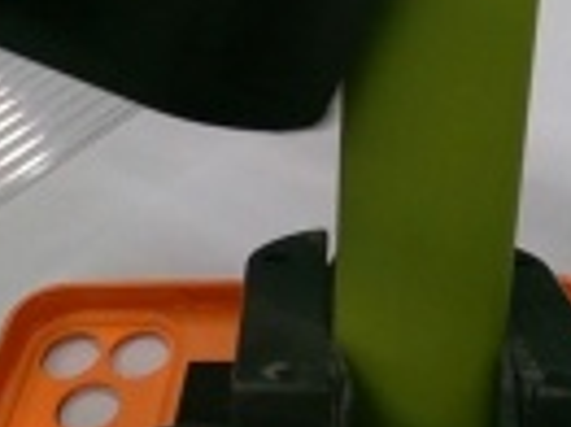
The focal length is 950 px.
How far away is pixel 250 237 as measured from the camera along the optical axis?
0.930ft

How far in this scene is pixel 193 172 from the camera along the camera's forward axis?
0.31 meters

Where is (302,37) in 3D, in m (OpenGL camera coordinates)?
(0.001, 0.010, -0.057)

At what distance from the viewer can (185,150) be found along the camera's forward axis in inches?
12.68

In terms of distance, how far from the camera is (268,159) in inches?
12.27

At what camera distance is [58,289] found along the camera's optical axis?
26.0 cm

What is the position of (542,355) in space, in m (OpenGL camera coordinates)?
(0.021, -0.011, -0.076)

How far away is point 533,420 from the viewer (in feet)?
0.23

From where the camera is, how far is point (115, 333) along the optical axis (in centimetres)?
25.7

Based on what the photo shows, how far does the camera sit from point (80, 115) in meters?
0.35

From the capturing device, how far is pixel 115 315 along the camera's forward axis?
261 mm

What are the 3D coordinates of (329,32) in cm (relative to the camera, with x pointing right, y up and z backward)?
(0.3, 1.1, -5.8)
